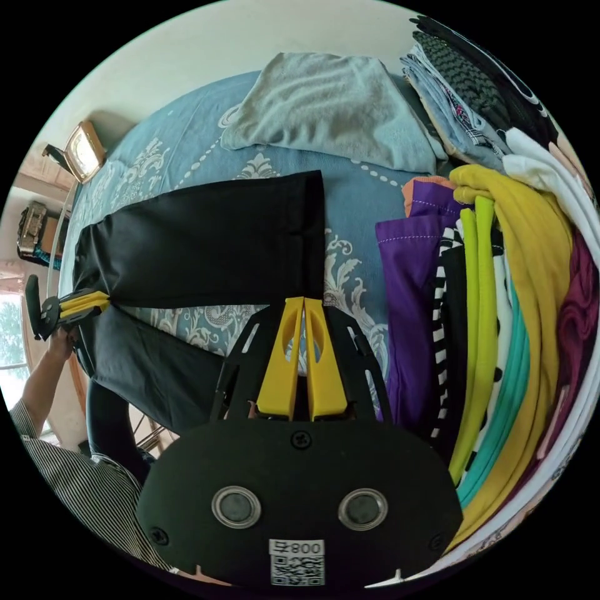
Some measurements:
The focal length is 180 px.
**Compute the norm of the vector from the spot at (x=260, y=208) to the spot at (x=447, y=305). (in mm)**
Looks like 241 mm.

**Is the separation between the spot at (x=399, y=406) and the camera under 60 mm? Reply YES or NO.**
NO

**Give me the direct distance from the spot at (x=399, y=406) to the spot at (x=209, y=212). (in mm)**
Around 346 mm, point to point.

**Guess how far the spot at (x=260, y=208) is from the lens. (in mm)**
It's 208 mm away.

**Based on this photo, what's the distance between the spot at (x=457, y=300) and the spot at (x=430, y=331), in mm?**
It comes to 43 mm.

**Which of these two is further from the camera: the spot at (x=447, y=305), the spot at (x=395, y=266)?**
That's the spot at (x=395, y=266).

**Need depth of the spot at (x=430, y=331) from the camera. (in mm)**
142 mm.

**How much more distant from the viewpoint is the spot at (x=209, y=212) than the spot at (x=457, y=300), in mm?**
The gap is 102 mm.

